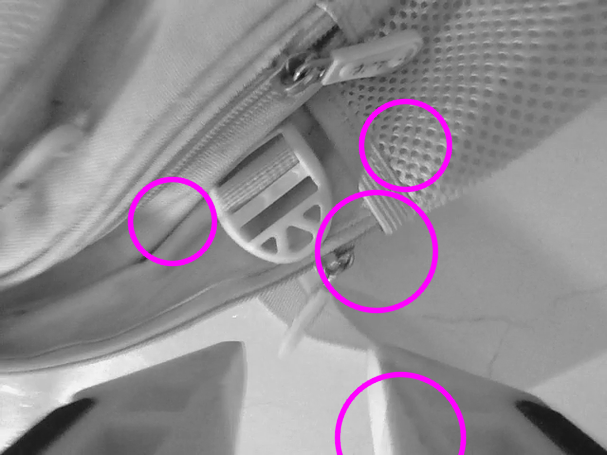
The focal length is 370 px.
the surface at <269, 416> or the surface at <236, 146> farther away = the surface at <269, 416>
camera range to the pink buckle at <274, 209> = 4 in
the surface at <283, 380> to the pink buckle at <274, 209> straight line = 5 in
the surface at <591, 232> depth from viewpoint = 6 in
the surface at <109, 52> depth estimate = 4 in
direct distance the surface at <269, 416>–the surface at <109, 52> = 7 in
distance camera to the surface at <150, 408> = 3 in
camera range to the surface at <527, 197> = 6 in
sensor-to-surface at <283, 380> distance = 7 in
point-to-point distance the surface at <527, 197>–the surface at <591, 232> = 1 in
